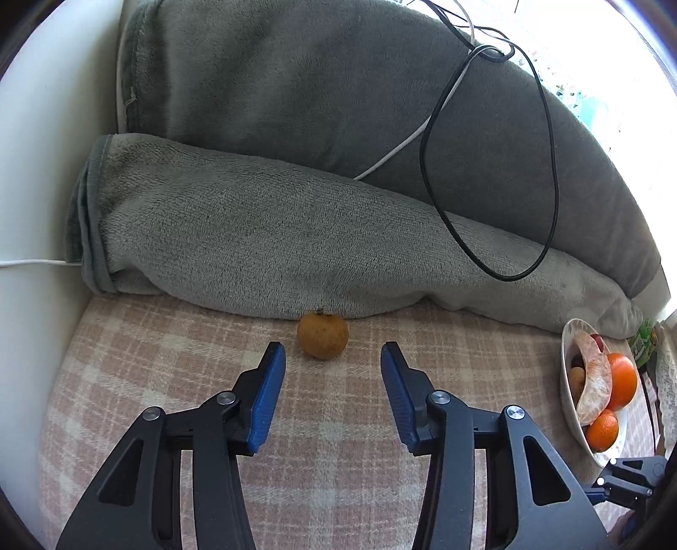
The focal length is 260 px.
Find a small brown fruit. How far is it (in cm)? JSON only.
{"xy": [323, 333], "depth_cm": 13.7}
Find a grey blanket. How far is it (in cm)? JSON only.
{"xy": [227, 232], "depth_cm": 13.7}
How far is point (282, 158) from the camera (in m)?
0.157
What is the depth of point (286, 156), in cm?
15.6
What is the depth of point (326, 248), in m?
0.151
